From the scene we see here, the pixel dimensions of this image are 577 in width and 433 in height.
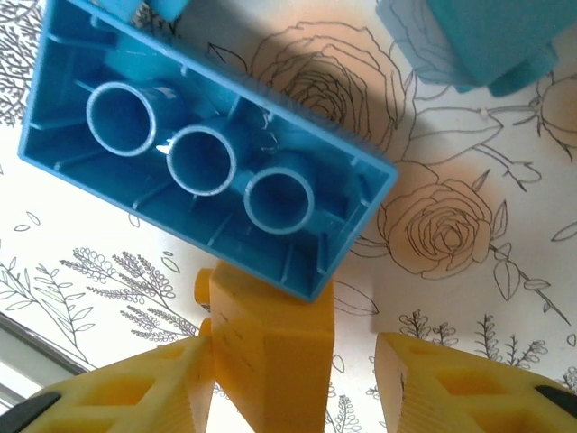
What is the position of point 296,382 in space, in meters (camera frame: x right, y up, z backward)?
(0.001, -0.035, -0.073)

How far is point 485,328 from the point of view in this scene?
0.317 feet

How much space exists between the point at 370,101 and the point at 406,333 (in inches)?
2.53

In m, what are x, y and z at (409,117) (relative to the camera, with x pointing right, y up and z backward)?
(0.027, 0.022, -0.079)

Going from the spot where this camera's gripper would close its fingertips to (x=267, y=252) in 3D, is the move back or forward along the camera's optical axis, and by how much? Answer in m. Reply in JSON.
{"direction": "back", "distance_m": 0.018}

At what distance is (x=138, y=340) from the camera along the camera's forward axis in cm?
11.1

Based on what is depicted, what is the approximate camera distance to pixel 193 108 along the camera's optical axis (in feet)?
0.258

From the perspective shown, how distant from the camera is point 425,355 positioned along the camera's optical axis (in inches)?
2.99

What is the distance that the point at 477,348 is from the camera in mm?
99

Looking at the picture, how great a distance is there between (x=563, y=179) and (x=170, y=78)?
3.61 inches

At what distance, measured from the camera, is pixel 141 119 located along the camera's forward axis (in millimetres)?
72

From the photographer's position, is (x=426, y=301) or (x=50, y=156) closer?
(x=50, y=156)

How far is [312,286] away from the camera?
71 mm

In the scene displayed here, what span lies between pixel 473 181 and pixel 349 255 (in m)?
0.035

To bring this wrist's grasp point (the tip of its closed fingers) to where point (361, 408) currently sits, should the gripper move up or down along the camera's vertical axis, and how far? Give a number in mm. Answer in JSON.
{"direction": "down", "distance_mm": 26}

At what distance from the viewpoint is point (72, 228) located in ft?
0.321

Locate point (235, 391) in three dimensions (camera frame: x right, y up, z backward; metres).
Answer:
(-0.013, -0.043, -0.085)

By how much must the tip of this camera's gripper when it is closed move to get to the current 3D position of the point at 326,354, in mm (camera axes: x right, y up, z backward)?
(6, 8, 24)

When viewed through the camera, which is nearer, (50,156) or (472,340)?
(50,156)

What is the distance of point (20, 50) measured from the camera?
0.082m

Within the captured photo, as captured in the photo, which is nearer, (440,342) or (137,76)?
(137,76)

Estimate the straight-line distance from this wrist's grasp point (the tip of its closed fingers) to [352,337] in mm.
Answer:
19
